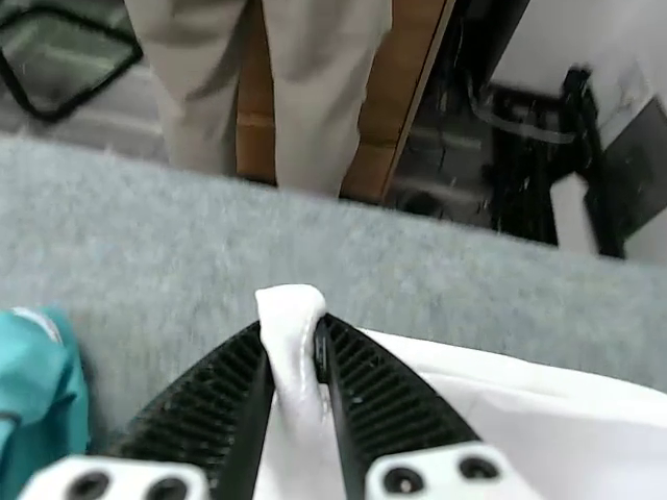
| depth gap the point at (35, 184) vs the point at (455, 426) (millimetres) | 249 |
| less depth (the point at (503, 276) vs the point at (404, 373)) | point at (404, 373) |
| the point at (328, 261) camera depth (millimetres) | 308 |
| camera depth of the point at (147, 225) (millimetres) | 319 |
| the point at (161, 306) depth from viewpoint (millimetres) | 286 |
